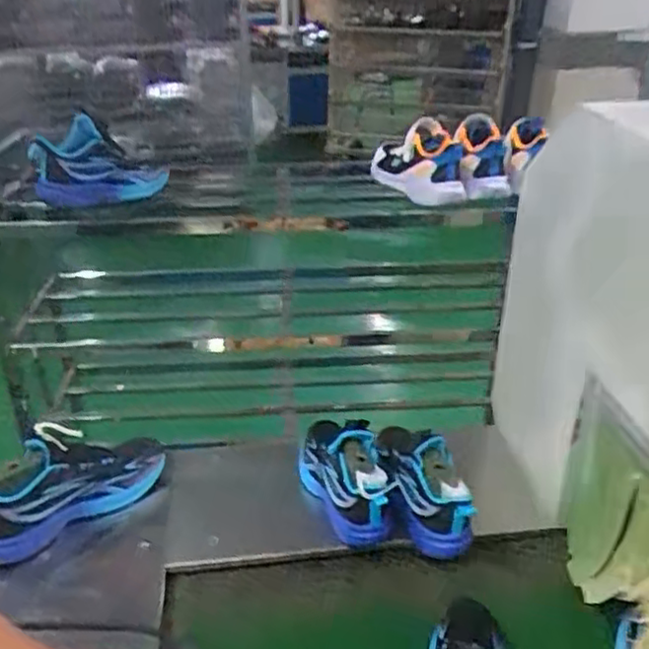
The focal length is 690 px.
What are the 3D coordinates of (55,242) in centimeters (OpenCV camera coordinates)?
(-50.4, -15.4, 129.2)

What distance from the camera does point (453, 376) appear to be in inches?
61.24

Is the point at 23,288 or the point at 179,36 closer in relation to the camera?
the point at 23,288

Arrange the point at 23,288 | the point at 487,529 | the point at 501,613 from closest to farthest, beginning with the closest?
the point at 501,613 < the point at 487,529 < the point at 23,288

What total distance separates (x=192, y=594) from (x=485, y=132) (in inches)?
32.87

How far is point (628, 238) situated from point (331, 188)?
0.584 metres

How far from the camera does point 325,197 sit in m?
1.280

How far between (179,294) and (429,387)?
1.998ft

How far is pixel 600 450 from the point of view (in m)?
0.850

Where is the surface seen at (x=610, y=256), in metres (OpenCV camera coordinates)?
(0.364, -0.086, 0.880)

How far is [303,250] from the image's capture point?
1.541 metres

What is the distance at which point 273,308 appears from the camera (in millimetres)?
1356

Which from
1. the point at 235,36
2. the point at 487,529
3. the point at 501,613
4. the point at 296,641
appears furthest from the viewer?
the point at 235,36

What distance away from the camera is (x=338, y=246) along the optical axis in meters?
1.470

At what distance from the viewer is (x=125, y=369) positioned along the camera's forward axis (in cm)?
147.4

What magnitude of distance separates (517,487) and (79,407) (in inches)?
36.39

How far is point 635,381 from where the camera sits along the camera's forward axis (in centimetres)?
98.1

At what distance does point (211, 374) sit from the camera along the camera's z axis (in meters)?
1.521

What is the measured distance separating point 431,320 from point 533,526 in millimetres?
486

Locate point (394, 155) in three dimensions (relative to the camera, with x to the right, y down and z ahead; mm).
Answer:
(118, -286, 1166)

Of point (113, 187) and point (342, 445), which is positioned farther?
point (113, 187)

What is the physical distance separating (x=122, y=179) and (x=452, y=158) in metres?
0.539

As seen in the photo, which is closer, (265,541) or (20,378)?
(265,541)
